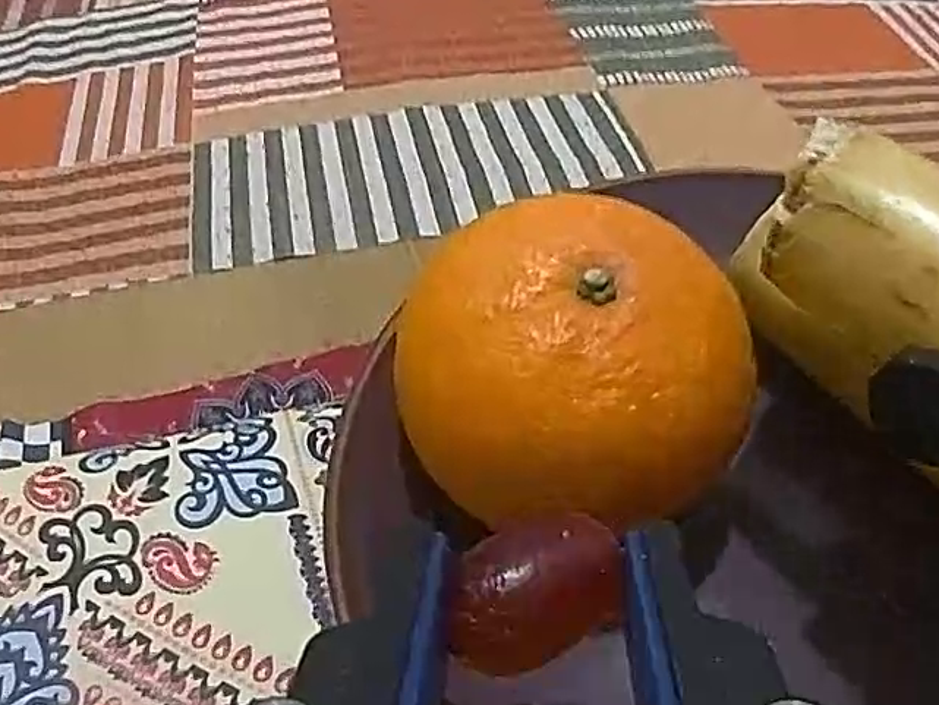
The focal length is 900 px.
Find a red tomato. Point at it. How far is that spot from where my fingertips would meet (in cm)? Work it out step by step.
Where the fingertips would meet: pixel (544, 558), depth ≈ 13.1 cm
Red tomato: pixel (538, 585), depth ≈ 11.4 cm
Forward = object depth − fingertip depth = 11.4 − 13.1 = -1.7 cm
Right of the fingertips ≈ -0.1 cm
Down from the fingertips ≈ -0.1 cm
Total distance = √(forward² + right² + down²) = √((-1.7)² + (-0.1)² + (-0.1)²) = 1.7 cm
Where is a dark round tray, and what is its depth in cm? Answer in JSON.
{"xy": [895, 619], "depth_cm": 16.7}
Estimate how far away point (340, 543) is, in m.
0.157
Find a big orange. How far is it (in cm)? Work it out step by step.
Location: (570, 340)
Edges: (394, 361), (752, 361)
Size in pixels = 752 − 394 = 358 px
True size ≈ 6.3 cm
Depth = focal length × true size ÷ size in pixels = 900 × 6.3 ÷ 358 = 15.8 cm
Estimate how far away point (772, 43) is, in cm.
70.4
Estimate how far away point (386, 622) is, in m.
0.099
